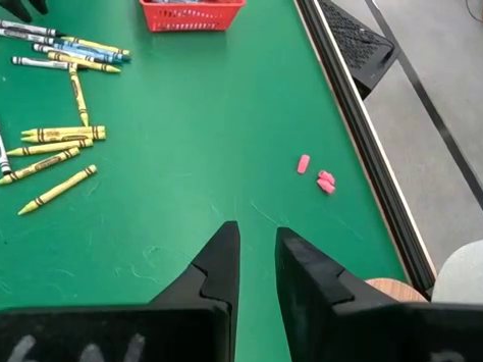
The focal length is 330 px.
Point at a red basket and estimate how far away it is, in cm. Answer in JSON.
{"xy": [170, 16], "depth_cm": 47.9}
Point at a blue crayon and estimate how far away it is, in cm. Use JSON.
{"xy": [109, 56], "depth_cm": 45.3}
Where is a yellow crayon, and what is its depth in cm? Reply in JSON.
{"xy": [57, 190], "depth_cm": 36.3}
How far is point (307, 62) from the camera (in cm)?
54.2
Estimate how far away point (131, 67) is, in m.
0.462
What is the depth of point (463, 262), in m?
0.233
